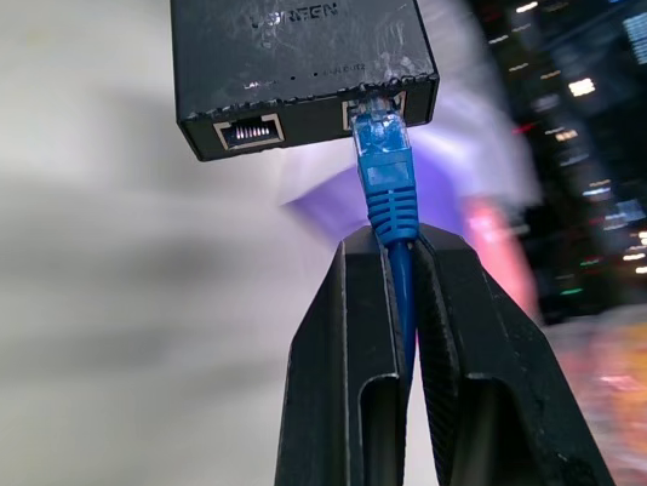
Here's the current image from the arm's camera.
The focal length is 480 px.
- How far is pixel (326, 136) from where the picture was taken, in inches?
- ~4.3 inches
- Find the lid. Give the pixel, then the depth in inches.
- Not in view
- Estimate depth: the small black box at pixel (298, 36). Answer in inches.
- ~4.0 inches
